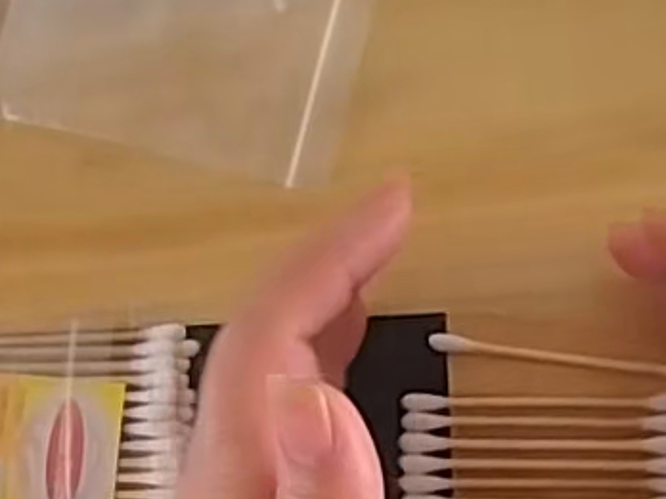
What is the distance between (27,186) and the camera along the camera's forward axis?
30.0cm

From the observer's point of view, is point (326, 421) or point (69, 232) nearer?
point (326, 421)

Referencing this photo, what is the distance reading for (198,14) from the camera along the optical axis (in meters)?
0.305

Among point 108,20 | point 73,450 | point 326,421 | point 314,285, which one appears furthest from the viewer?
point 108,20

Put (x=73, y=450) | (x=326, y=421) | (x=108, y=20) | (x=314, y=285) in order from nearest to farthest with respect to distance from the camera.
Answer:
(x=326, y=421) < (x=314, y=285) < (x=73, y=450) < (x=108, y=20)

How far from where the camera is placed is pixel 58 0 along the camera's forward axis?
0.307 m

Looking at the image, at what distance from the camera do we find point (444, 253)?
0.288m

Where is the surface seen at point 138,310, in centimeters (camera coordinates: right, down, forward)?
(-5.3, 1.7, 29.2)

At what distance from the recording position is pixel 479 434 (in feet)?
0.929

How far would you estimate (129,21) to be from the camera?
0.306 metres

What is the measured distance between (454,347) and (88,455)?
100 mm

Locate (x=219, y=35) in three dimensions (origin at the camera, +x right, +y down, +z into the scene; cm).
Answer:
(-3.2, -6.1, 30.4)

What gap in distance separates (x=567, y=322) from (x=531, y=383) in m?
0.019

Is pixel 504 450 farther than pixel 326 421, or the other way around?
pixel 504 450

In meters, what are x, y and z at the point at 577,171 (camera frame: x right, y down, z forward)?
(0.064, -0.021, 0.289)

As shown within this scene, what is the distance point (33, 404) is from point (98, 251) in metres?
0.045

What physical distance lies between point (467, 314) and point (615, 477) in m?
0.055

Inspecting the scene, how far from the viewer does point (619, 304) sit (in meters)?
0.283

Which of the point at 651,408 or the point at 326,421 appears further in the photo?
the point at 651,408

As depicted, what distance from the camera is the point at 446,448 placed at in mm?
282

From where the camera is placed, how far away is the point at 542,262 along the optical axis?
28.7cm

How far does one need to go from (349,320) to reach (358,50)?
0.075 metres

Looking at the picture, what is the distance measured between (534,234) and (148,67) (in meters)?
0.117
